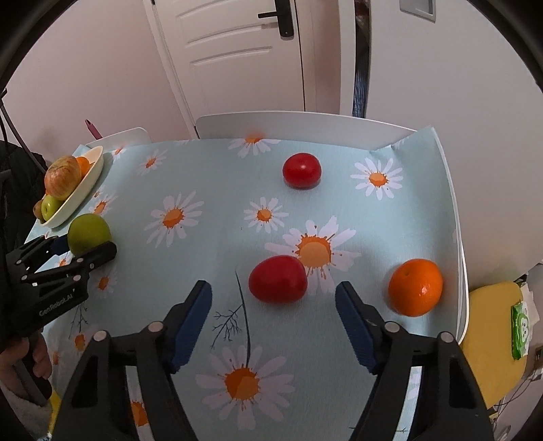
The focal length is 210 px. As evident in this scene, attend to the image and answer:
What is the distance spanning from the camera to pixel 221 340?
0.118m

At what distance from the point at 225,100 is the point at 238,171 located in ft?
3.662

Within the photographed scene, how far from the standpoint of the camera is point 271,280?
0.374 ft

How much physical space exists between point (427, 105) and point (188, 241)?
0.324m

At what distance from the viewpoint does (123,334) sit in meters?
0.122

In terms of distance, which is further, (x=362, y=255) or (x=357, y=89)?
(x=357, y=89)

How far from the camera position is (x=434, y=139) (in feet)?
0.402

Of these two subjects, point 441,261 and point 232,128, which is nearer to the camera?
point 441,261

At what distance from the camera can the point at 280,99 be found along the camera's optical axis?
958mm

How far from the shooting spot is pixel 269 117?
0.204 meters

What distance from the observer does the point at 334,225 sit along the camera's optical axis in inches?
6.12

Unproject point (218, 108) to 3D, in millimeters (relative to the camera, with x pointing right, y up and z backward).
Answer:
(-328, 754, -1095)

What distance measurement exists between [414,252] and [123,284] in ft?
0.797

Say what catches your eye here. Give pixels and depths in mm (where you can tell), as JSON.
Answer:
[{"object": "yellow stool", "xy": [495, 325]}, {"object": "red tomato", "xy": [278, 278], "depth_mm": 113}, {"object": "small orange", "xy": [415, 287], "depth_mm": 92}]

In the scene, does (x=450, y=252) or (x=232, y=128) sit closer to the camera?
(x=450, y=252)

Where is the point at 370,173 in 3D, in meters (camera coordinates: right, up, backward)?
(0.095, 0.055, -0.180)

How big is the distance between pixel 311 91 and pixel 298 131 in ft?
2.986

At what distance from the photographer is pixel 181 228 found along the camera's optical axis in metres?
0.174
